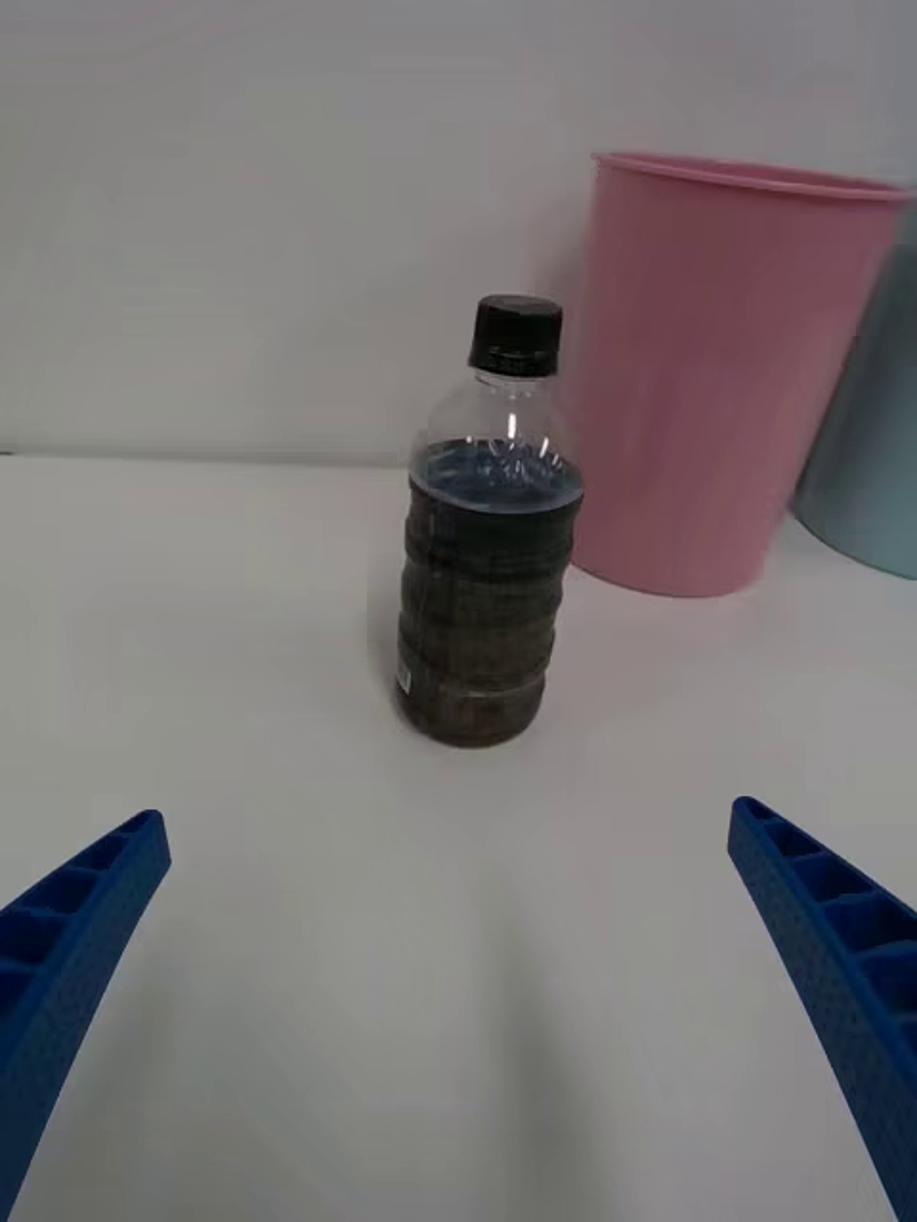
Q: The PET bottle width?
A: 6.4 cm.
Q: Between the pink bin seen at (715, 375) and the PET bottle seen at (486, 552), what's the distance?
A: 18.9 cm.
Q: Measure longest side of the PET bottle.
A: 18.3 cm.
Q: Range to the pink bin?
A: 38.2 cm.
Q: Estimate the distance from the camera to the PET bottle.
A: 27.6 cm.
